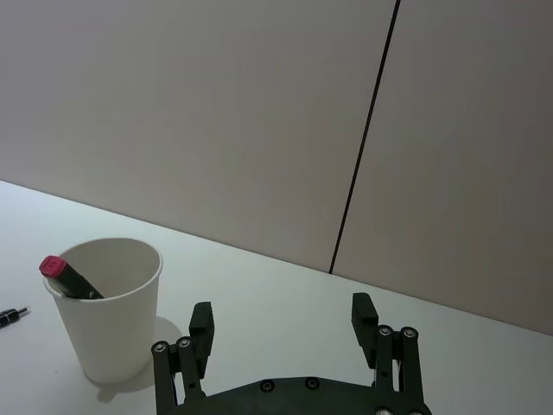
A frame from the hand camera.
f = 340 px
<question>Quick one: is the red-capped pen under 13 millimeters wide? (Y/N)</question>
<answer>N.</answer>
